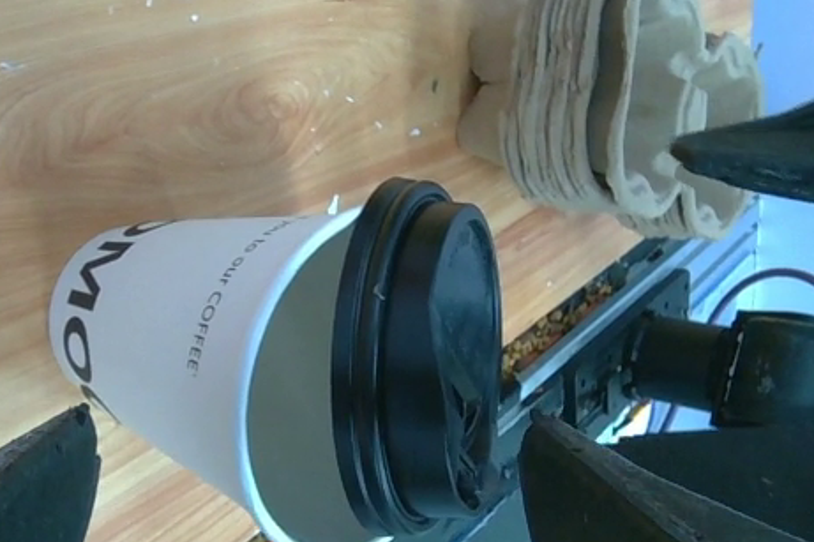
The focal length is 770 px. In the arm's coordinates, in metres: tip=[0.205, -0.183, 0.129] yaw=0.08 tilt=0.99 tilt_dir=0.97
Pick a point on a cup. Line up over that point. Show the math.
Cup: at (260, 373)
Spot straight below the gripper: (195, 389)
Error right in the image ≈ 0.004 m
Error up in the image ≈ 0.007 m
Image right, in the arm's axes = (cos(yaw), sin(yaw)) = (cos(0.08), sin(0.08)) = (0.997, 0.080)
Image up, in the arm's axes = (-sin(yaw), cos(yaw)) = (-0.080, 0.997)
Move = error right × image right + error up × image up = 0.004 × (0.997, 0.080) + 0.007 × (-0.080, 0.997) = (0.003, 0.007) m
Goal = tip + move = (0.205, -0.183) + (0.003, 0.007) = (0.208, -0.176) m
Length of the move = √(0.003² + 0.007²) = 0.008 m
Already lined up (within 0.02 m)? 0.008 < 0.02, so yes
